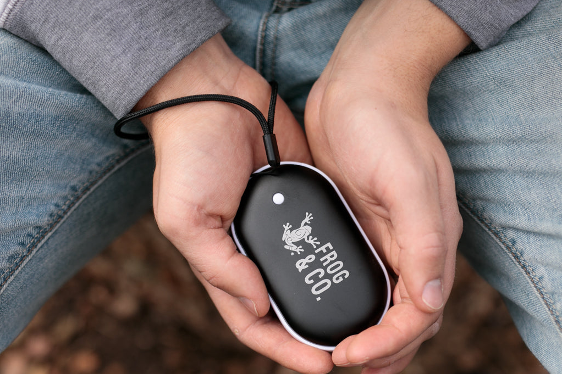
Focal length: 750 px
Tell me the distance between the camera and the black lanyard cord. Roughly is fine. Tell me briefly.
14 in from the camera.
